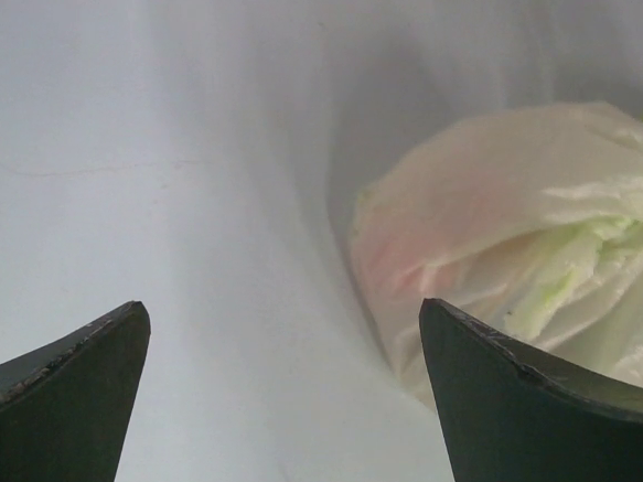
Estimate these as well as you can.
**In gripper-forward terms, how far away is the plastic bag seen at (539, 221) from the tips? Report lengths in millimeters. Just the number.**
117

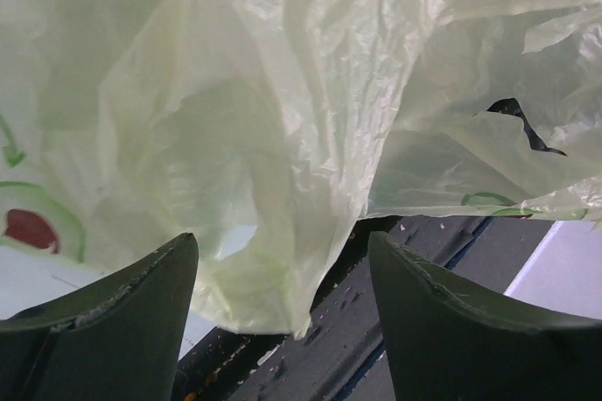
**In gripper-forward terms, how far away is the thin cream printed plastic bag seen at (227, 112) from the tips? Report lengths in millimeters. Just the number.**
20

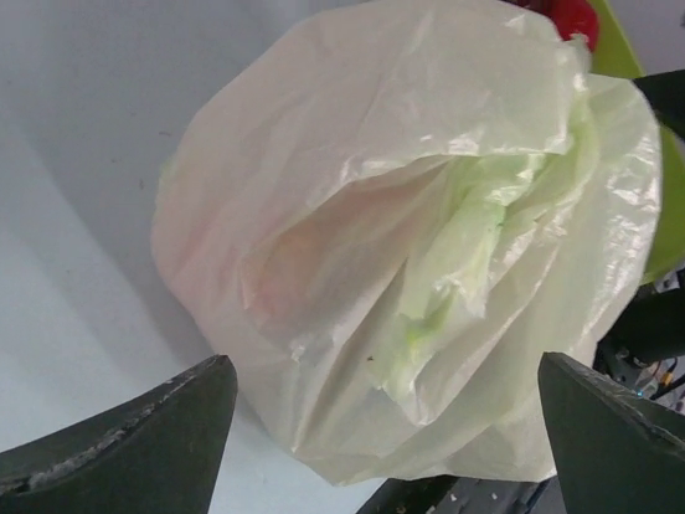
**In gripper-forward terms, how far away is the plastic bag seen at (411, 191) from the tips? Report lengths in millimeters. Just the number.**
71

